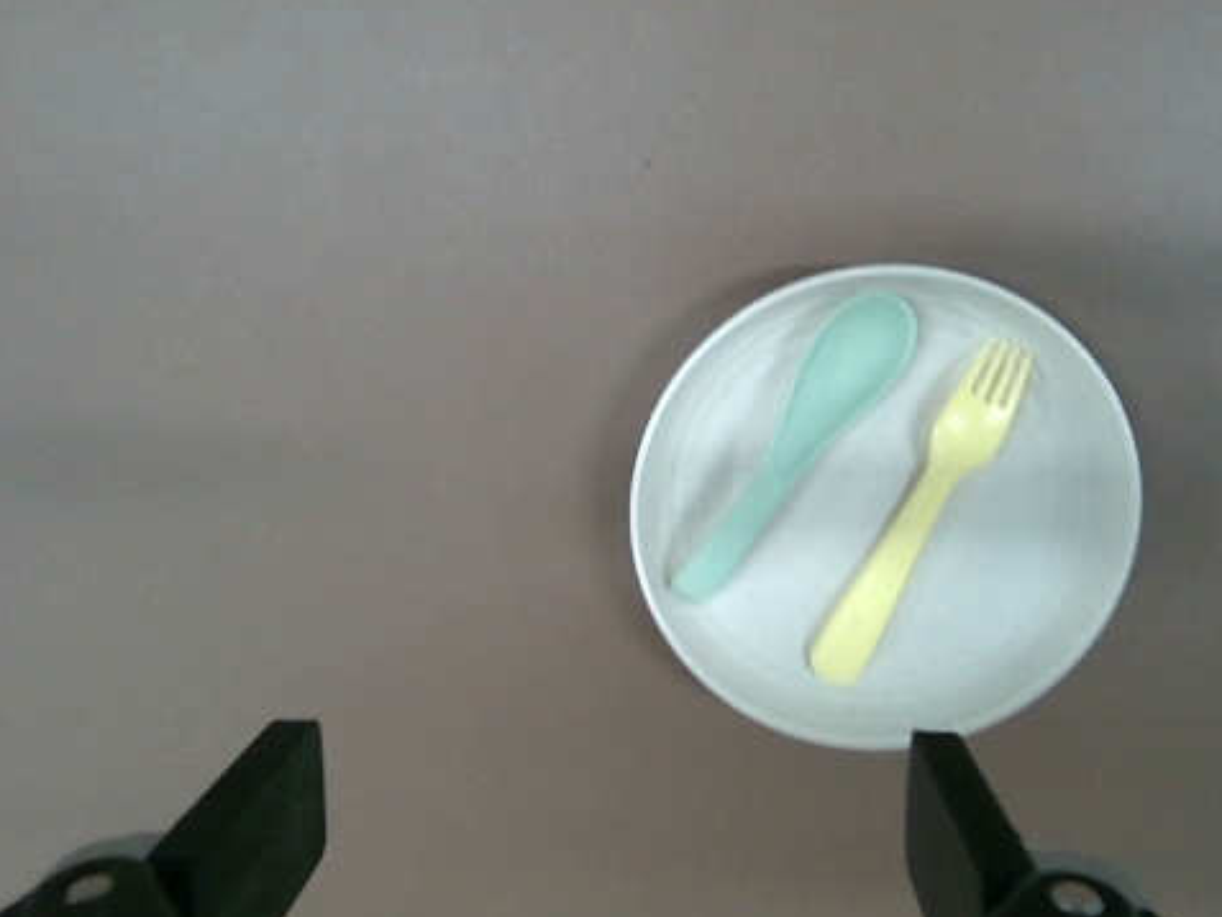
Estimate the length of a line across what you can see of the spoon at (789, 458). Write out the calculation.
Real span ≈ 14.6 cm
Edge pixels: (694, 601), (896, 299)
Span in the image = √((896 − 694)² + (601 − 299)²) = 363 px
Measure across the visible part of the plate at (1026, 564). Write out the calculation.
Real span ≈ 20.2 cm
Edge pixels: (633, 557), (1135, 453)
Span in the image = √((1135 − 633)² + (557 − 453)²) = 513 px
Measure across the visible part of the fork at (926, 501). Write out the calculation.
Real span ≈ 16.1 cm
Edge pixels: (821, 677), (1019, 348)
Span in the image = √((1019 − 821)² + (677 − 348)²) = 384 px
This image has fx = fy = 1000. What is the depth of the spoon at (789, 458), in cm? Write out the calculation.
Distance from the camera = focal length × real span / span in the image = 1000 × 14.6 / 363 = 40.2 cm
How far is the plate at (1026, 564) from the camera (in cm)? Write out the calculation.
Distance from the camera = focal length × real span / span in the image = 1000 × 20.2 / 513 = 39.4 cm
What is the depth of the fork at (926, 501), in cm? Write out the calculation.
Distance from the camera = focal length × real span / span in the image = 1000 × 16.1 / 384 = 41.9 cm
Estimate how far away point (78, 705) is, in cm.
44.4
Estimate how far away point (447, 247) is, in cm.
39.5
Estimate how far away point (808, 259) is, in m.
0.394
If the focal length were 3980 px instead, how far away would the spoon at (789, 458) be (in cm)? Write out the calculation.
Distance from the camera = focal length × real span / span in the image = 3980 × 14.6 / 363 = 160.1 cm
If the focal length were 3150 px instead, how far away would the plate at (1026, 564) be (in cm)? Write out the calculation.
Distance from the camera = focal length × real span / span in the image = 3150 × 20.2 / 513 = 124.0 cm
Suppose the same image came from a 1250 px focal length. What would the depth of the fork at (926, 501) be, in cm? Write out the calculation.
Distance from the camera = focal length × real span / span in the image = 1250 × 16.1 / 384 = 52.4 cm
